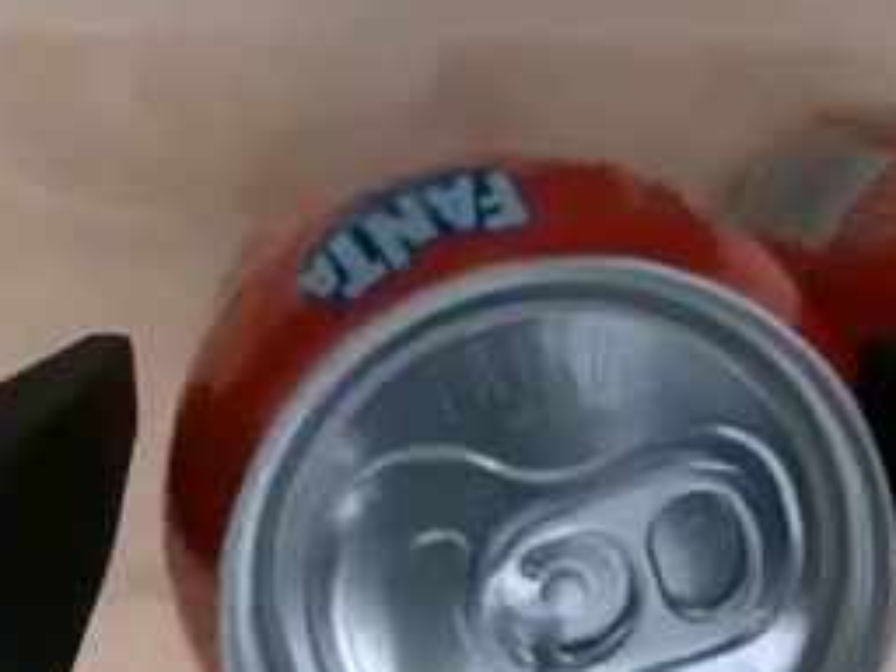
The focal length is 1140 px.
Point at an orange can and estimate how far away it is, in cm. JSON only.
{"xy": [530, 505], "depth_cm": 8.9}
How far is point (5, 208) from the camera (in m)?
0.20
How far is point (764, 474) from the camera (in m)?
0.09
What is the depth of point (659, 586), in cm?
8.9
